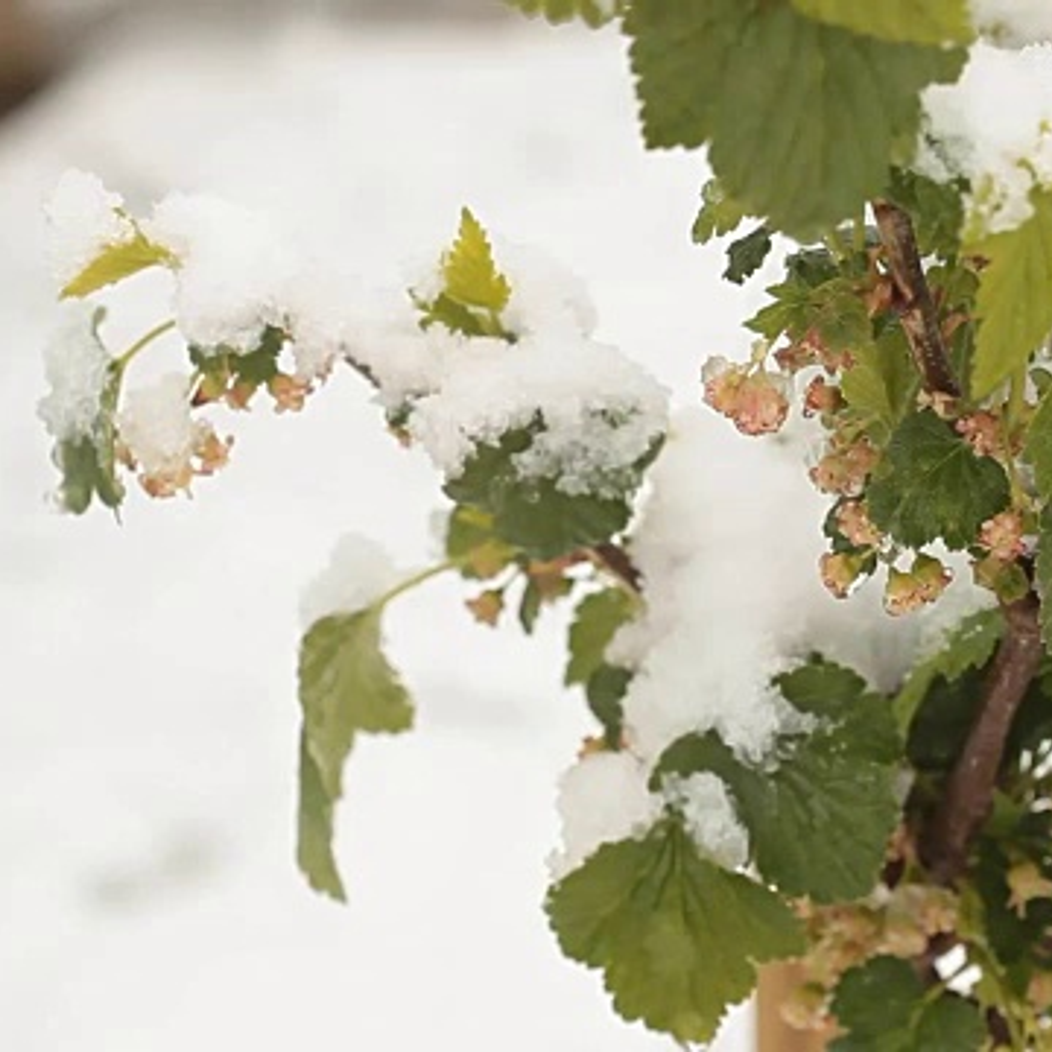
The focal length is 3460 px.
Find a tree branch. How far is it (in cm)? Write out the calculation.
Pixel: (986, 743)
Edge pixels: (939, 881), (1033, 594)
Span in the image = √((1033 - 939)² + (881 - 594)²) = 302 px
Real span ≈ 5.7 cm
Depth = focal length × real span / span in the image = 3460 × 5.7 / 302 = 65.3 cm
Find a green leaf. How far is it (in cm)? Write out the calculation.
Pixel: (334, 723)
Edge pixels: (311, 886), (357, 612)
Span in the image = √((357 - 311)² + (886 - 612)²) = 278 px
Real span ≈ 5.8 cm
Depth = focal length × real span / span in the image = 3460 × 5.8 / 278 = 72.2 cm
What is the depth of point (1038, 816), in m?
0.69
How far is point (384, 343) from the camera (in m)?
0.64
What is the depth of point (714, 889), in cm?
62.9
